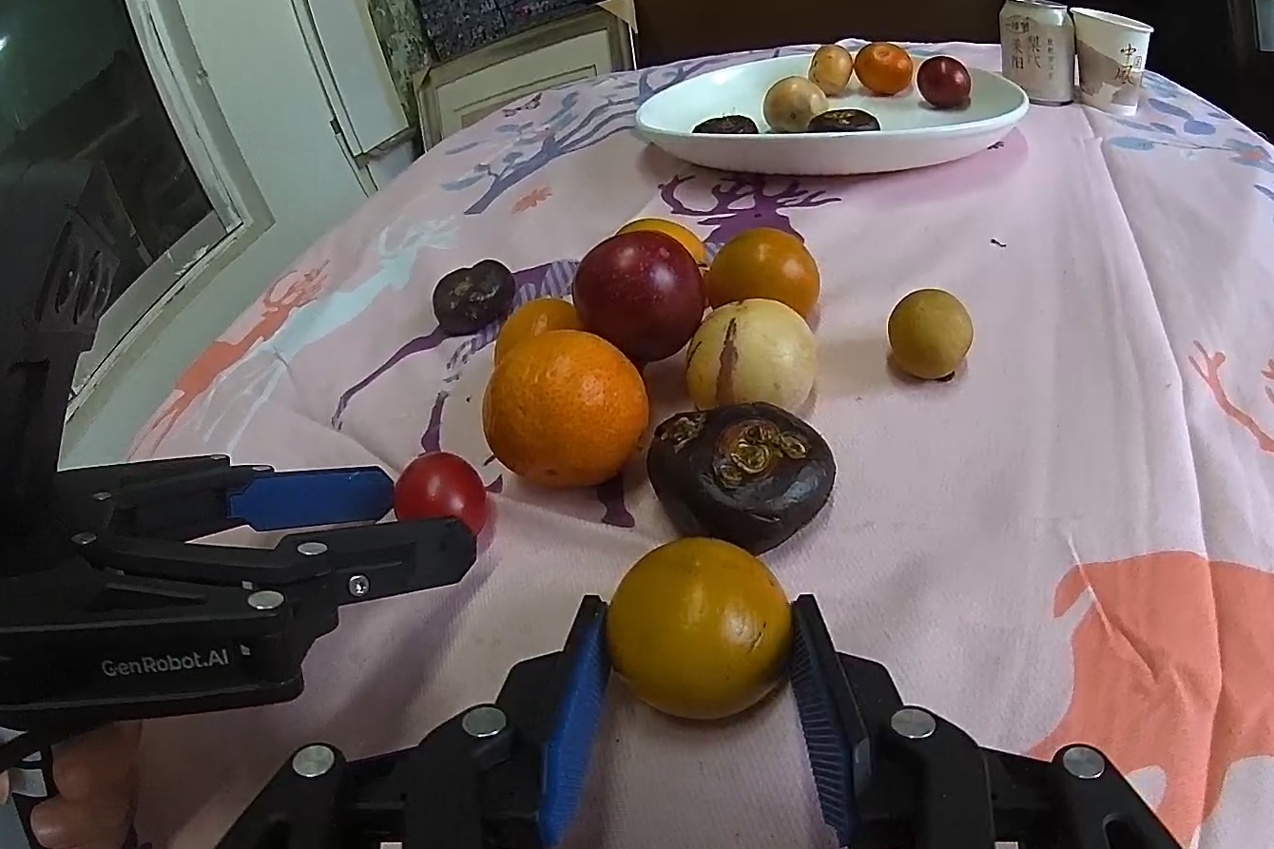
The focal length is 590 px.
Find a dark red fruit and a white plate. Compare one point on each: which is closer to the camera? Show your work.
Dark red fruit: pixel (637, 290), depth: about 15.7 cm
White plate: pixel (916, 136), depth: about 23.0 cm
Compare the depths: 15.7 < 23.0
Closer to the camera: dark red fruit
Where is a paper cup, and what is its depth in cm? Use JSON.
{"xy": [1112, 41], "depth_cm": 27.3}
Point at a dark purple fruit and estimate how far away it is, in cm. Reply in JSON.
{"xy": [472, 299], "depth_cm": 24.2}
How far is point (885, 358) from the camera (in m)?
0.184
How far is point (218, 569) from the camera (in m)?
0.082
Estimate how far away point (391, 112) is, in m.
1.217
